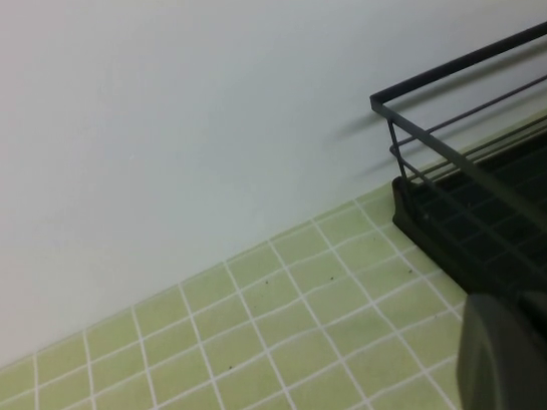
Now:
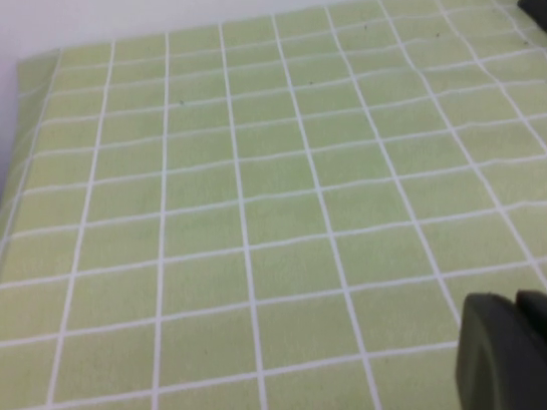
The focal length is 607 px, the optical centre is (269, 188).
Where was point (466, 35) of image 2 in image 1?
[356, 271]
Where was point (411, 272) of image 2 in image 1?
out of view
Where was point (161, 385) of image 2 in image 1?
out of view
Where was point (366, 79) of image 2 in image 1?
[280, 350]
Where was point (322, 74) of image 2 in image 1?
[239, 353]
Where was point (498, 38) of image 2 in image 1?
[384, 269]
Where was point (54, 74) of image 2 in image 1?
out of view
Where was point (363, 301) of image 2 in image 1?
out of view
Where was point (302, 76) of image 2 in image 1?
[221, 360]
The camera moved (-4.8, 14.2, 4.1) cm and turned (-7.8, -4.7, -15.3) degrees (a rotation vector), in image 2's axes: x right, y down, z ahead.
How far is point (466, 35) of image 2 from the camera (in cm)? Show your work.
Same point in image 1: (356, 271)
Lens distortion: small
Corrected for the turn = (356, 271) rotated by (7.8, 4.7, 15.3) degrees = (391, 216)
Disparity in y = 216 - 35 = 181 px
Pixels from centre = 216 - 188 = 28 px
Depth = (focal length * move down - pixels from centre * move ahead) / disparity = (607 * 14.2 - 28 * 4.1) / 181 = (8619.4 - 114.8) / 181 = 8504.6 / 181 = 47.0 cm
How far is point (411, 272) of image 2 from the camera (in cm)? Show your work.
Same point in image 1: out of view, so can't triangulate
Depth by eye: about 30.3 cm
